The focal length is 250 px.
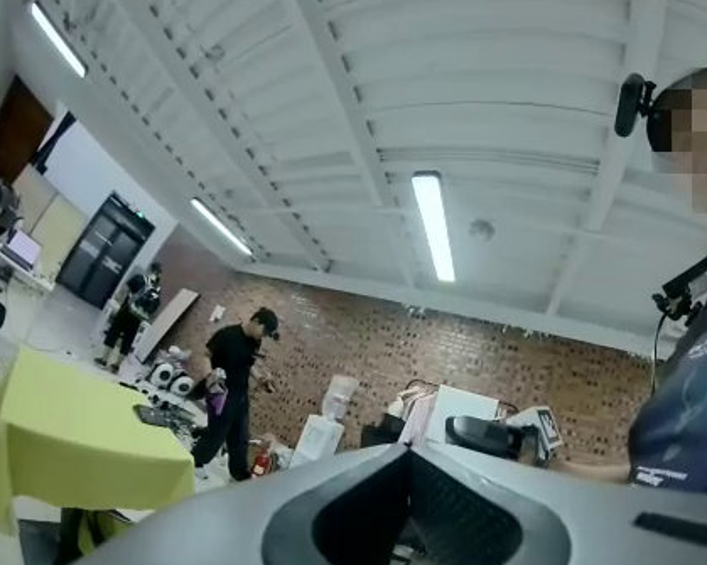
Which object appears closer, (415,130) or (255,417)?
(415,130)

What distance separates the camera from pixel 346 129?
1.786m

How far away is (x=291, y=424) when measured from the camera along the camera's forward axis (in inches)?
115.86

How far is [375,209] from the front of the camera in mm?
2382

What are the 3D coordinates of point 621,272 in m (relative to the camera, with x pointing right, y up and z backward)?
(2.429, 0.177, -1.588)

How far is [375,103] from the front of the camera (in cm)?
172.6

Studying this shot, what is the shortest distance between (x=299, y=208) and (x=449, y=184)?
1804 mm

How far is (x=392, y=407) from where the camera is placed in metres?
2.176

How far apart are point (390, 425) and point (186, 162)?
4.294 metres

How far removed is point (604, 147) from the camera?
1077 mm

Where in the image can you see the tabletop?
(76, 420)

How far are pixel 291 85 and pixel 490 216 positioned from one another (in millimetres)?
2005

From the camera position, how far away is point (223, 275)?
5.354 metres

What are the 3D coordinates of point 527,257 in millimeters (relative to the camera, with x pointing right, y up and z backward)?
(1709, 295, -2192)

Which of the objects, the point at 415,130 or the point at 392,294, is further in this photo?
the point at 392,294

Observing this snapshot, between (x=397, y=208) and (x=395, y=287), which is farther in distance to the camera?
(x=395, y=287)

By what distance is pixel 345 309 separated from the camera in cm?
360.6

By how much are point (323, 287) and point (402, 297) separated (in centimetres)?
131.7
